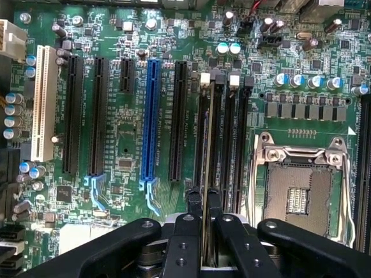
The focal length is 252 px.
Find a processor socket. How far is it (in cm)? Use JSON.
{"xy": [298, 189], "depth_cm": 19.2}
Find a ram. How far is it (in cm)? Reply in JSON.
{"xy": [207, 137], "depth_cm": 18.8}
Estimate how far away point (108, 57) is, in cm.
19.6
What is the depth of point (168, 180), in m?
0.189
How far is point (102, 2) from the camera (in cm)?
19.2
